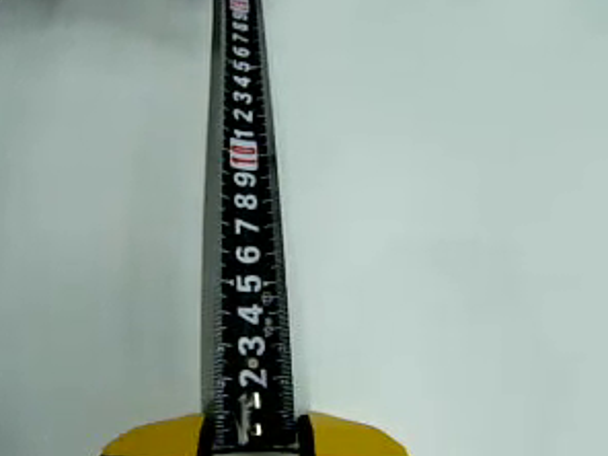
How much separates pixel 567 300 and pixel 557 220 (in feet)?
0.124

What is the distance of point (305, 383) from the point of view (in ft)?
0.449

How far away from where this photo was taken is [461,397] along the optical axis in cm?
14.0

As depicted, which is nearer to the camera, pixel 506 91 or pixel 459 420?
pixel 459 420

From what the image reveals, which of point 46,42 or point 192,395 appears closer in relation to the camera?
point 192,395

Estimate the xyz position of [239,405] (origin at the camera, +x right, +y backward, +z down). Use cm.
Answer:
(-1.6, -10.8, 4.8)

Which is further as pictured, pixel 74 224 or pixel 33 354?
pixel 74 224

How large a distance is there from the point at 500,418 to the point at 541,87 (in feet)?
0.587

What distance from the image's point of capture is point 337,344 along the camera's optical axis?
14.4 cm

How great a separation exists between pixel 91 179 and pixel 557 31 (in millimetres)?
305

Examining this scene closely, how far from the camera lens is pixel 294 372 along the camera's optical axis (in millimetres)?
138

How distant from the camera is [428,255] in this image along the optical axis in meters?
0.162

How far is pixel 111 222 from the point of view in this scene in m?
0.152

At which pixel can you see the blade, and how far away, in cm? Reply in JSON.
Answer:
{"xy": [245, 192], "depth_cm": 14.7}

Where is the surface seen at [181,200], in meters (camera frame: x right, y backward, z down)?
(-0.046, -0.160, -0.010)

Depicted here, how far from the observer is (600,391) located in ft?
0.476

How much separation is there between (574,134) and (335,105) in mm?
137

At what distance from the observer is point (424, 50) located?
8.38 inches
